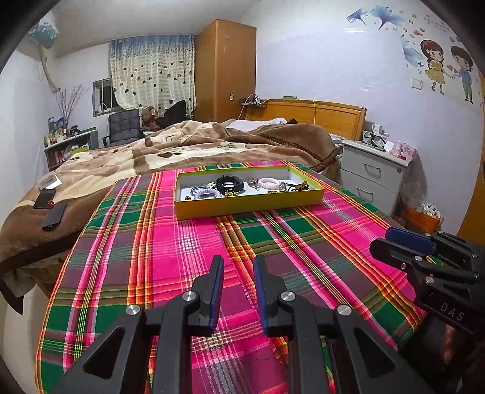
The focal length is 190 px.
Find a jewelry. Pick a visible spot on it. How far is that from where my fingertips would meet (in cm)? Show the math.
Where the fingertips would meet: at (240, 260), depth: about 13.1 cm
Jewelry: at (206, 192), depth: about 36.4 cm
Forward = object depth - fingertip depth = 36.4 - 13.1 = 23.3 cm
Right of the fingertips: about -6.7 cm
Down from the fingertips: about -7.4 cm
Total distance = sqrt(forward^2 + right^2 + down^2) = sqrt(23.3^2 + (-6.7)^2 + (-7.4)^2) = 25.3 cm
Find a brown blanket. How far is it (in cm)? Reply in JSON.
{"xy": [187, 144], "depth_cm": 113.6}
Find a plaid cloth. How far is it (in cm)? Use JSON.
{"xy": [133, 253], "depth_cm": 21.7}
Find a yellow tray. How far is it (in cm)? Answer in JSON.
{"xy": [253, 200], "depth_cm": 31.0}
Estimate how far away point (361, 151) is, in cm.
80.0
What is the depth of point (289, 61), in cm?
143.5
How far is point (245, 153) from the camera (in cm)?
92.4
